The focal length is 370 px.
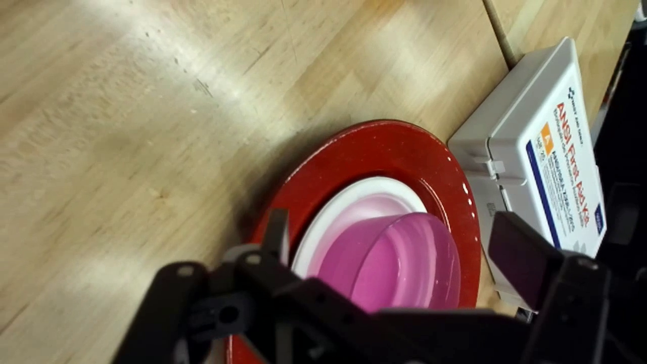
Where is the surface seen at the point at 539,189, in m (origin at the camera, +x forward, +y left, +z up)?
(0.318, -0.185, -0.007)

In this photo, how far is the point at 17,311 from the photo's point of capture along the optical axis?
0.507ft

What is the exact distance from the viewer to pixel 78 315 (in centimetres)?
16.8

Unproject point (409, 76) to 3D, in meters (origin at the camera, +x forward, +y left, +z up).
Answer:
(0.306, -0.071, 0.087)

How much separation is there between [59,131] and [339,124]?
0.162 metres

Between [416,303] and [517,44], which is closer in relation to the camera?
[416,303]

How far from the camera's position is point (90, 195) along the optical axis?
168mm

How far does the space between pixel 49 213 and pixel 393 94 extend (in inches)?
9.29

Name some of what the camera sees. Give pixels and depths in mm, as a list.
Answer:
- translucent pink bowl [395, 275]: 295 mm
- larger red plate [384, 144]: 261 mm
- small white plate [316, 227]: 228 mm

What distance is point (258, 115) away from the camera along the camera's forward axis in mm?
220

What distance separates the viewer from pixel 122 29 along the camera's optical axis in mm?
173

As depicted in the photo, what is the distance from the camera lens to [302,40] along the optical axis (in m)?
0.237

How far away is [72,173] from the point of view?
16.4 centimetres

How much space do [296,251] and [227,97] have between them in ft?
0.321

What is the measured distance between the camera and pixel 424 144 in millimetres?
285

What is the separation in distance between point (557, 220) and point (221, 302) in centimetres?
34.5

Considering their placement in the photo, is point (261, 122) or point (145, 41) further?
point (261, 122)

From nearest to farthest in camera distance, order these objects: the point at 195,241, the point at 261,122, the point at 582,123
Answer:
the point at 195,241 < the point at 261,122 < the point at 582,123
